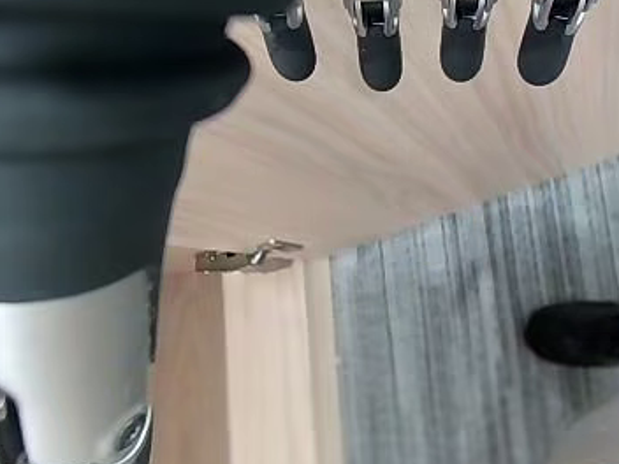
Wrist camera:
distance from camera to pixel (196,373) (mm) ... 686
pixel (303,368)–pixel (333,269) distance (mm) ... 125
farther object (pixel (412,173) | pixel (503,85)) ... pixel (412,173)
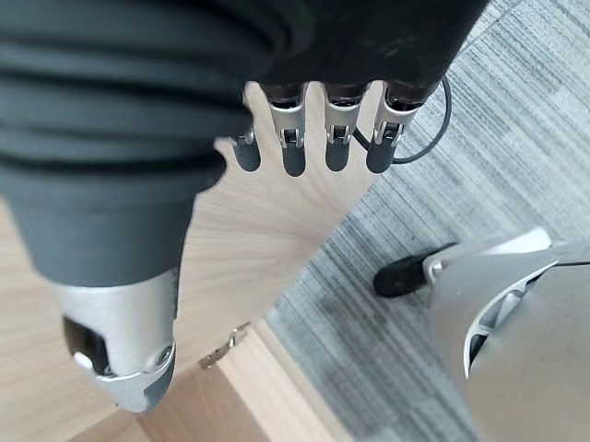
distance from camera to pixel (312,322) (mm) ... 615
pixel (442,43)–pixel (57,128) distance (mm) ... 78
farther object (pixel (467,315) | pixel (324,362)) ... pixel (324,362)
